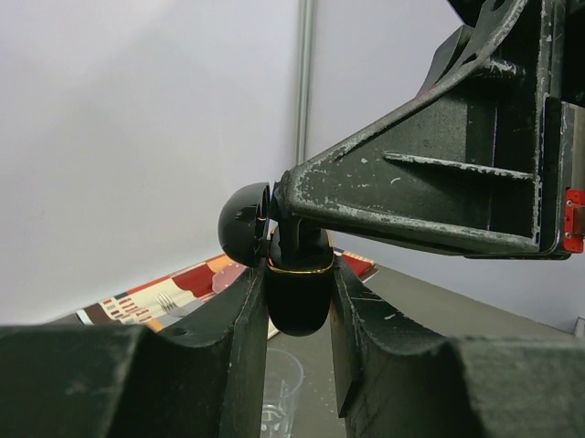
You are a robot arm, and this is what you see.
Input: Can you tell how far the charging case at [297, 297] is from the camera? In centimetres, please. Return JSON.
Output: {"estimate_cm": 12.6}
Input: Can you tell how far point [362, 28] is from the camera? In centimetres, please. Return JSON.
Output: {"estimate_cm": 84.9}
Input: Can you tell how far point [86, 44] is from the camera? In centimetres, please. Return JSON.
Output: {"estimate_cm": 58.2}
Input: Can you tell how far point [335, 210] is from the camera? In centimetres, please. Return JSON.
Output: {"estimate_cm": 10.6}
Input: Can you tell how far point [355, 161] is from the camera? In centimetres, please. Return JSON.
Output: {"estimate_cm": 11.1}
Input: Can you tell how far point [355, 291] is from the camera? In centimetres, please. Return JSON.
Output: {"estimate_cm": 10.4}
